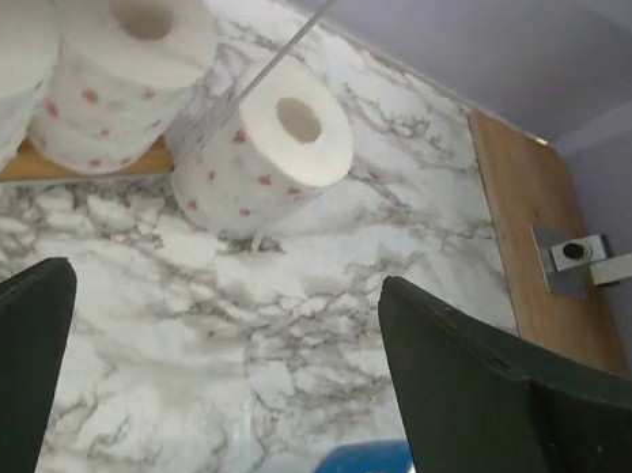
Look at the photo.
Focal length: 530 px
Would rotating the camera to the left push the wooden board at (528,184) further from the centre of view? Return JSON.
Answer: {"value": "yes"}
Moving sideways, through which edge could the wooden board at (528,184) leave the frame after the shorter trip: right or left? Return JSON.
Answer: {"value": "right"}
